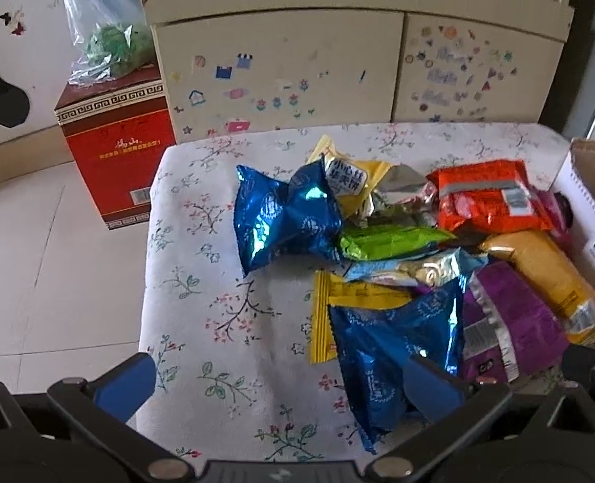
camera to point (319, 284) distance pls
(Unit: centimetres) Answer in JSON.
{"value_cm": 26.3}
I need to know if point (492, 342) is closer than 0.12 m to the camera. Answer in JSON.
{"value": false}
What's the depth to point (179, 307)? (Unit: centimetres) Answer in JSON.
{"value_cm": 27.2}
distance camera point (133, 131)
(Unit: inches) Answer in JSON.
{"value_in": 22.8}
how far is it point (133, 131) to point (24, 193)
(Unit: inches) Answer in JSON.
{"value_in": 20.2}
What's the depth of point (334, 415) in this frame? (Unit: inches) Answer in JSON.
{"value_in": 8.5}
